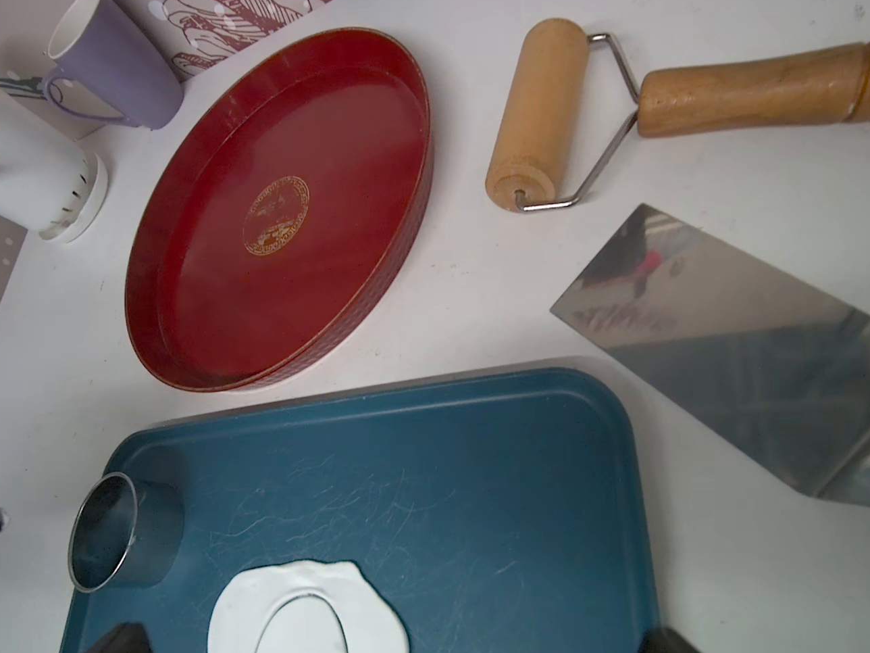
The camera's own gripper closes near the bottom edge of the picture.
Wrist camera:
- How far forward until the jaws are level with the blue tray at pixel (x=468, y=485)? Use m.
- 0.126 meters.
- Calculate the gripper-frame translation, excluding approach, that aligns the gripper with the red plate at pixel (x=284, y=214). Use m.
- Left 0.110 meters and up 0.042 meters.
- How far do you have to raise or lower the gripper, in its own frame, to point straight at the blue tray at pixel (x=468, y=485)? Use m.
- Down 0.056 meters.
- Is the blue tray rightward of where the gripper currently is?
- Yes.
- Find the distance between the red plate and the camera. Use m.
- 0.373 meters.
